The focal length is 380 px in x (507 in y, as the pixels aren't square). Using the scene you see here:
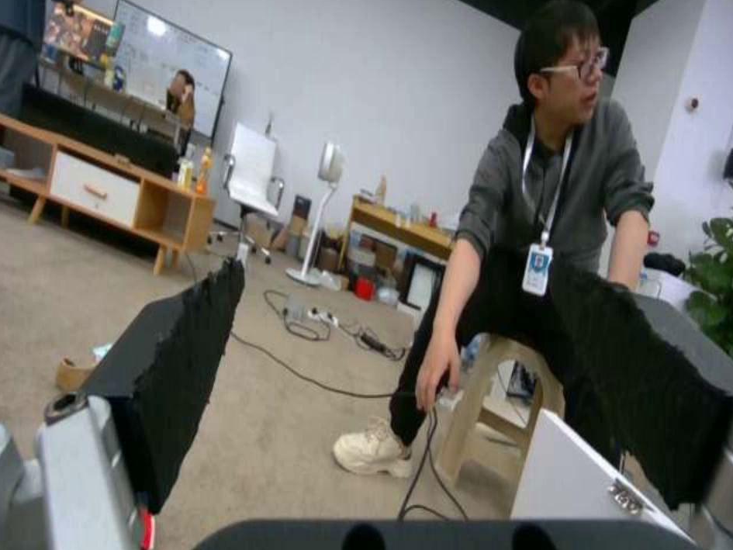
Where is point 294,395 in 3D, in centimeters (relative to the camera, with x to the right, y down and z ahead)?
(-27.9, 34.8, 146.6)

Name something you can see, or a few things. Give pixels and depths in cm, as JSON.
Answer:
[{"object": "bag", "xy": [73, 372], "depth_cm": 96.3}]

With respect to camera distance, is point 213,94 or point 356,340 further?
point 213,94

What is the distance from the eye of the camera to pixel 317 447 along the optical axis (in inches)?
47.36

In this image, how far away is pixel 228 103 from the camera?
4.916 metres

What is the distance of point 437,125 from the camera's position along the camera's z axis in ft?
16.841

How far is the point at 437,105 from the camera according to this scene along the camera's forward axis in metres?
5.124

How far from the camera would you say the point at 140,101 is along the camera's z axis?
3.191m

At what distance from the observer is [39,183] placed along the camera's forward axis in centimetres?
207.7

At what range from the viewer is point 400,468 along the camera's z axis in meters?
1.235

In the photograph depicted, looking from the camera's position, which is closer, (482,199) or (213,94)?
(482,199)

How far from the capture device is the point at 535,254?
107.3 cm

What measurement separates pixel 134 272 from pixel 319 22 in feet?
12.786

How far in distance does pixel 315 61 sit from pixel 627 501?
203.15 inches

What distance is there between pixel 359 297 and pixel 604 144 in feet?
9.808

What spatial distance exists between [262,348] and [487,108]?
4.497 metres

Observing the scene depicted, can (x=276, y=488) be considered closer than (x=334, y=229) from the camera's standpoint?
Yes

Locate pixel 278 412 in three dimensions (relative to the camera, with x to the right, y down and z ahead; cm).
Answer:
(-30.4, 35.4, 130.2)
